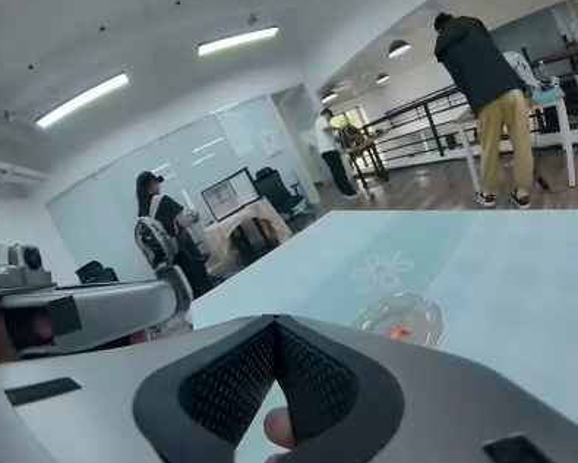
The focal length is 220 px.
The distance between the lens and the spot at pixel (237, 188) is 268 cm.
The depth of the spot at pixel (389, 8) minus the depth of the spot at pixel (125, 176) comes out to -102 cm.
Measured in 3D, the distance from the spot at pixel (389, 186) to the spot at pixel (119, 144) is 420 cm.
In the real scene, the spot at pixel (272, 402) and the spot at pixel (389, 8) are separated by 367 cm, point to point.
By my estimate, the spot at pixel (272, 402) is 35 cm from the camera.
